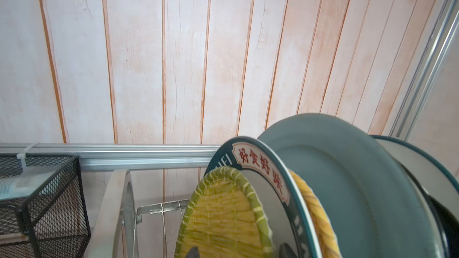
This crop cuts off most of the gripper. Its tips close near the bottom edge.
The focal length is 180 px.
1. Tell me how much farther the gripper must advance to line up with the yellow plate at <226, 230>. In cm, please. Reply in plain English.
Looking down the gripper's axis, the fingertips are behind the yellow plate at <226, 230> by 3.5cm.
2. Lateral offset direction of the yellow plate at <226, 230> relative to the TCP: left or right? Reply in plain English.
The side of the gripper that the yellow plate at <226, 230> is on is the left.
